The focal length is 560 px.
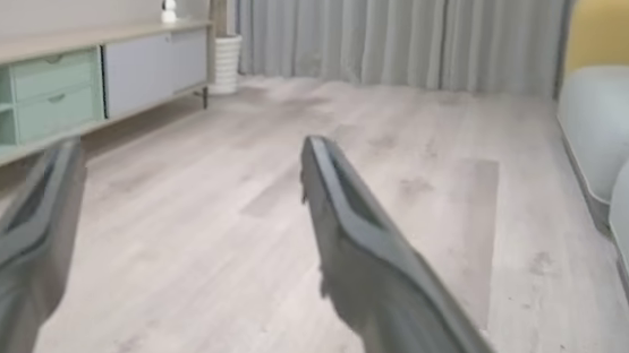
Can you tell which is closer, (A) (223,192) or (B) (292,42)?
(A) (223,192)

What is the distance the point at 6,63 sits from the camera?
1.62 meters

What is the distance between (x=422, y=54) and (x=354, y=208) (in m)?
3.82

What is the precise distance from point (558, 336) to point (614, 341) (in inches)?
4.43

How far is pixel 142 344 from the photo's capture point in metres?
1.17

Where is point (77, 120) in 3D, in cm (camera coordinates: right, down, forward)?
(-91.1, -21.0, 201.8)

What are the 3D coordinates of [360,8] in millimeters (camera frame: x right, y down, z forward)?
(314, -1137, 3778)

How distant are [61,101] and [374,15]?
241.3 centimetres

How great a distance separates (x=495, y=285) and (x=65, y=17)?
203.5 cm

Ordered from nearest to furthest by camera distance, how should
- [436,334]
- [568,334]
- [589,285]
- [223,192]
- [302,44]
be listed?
[436,334] < [568,334] < [589,285] < [223,192] < [302,44]

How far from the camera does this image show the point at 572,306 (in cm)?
145.0

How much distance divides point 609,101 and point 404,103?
1476 millimetres

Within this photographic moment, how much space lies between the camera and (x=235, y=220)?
5.755ft

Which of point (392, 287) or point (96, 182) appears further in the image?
point (96, 182)

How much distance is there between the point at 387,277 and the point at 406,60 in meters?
3.85

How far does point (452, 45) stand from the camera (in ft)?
12.12

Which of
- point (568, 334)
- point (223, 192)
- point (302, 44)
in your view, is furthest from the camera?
point (302, 44)

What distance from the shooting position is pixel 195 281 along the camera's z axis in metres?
1.41

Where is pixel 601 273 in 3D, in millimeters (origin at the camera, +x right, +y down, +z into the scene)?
(710, 237, 1603)

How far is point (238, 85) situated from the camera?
3693 millimetres

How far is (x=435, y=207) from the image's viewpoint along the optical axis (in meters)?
1.94

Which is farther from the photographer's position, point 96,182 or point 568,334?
point 96,182

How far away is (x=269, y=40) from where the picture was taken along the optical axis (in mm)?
4031
